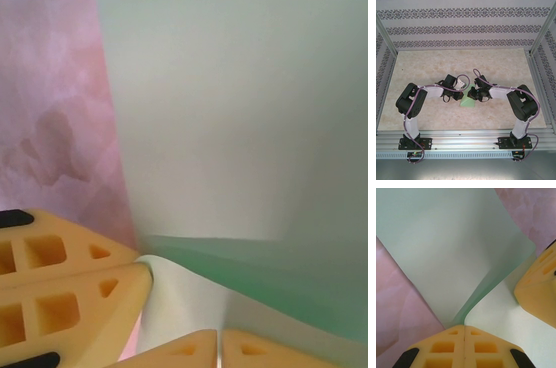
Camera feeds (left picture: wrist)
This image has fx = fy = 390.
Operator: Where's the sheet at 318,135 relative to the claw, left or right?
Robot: It's right for the sheet at 318,135.
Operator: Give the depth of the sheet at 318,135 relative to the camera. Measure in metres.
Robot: The depth is 0.081 m.
